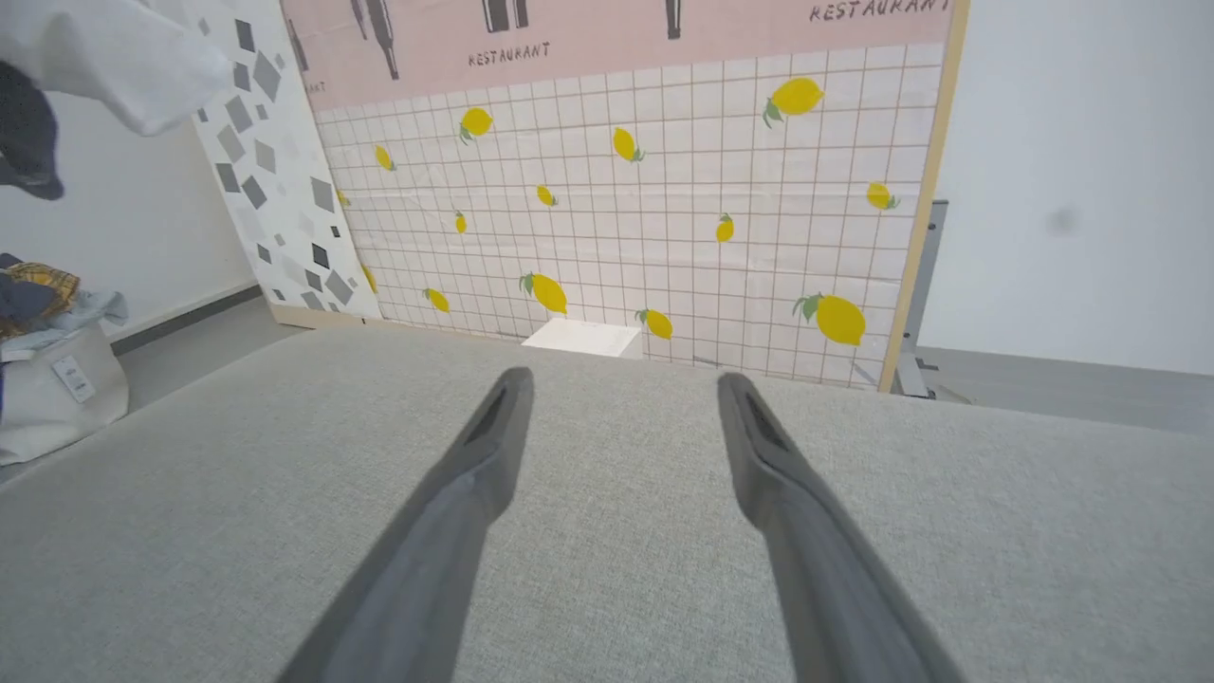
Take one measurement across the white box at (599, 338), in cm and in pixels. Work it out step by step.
True size ~ 23.3 cm
Endpoints: (537, 331), (641, 344)
Apparent size = sqrt((641 - 537)**2 + (344 - 331)**2) = 105 px
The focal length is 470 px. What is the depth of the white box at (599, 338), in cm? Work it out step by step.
Distance = focal length * true size / apparent size = 470 * 23.3 / 105 = 104.3 cm
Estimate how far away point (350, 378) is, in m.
0.454
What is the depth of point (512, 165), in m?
0.960
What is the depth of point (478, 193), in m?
1.026
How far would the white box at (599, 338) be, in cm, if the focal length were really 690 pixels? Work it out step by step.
Distance = focal length * true size / apparent size = 690 * 23.3 / 105 = 153.1 cm
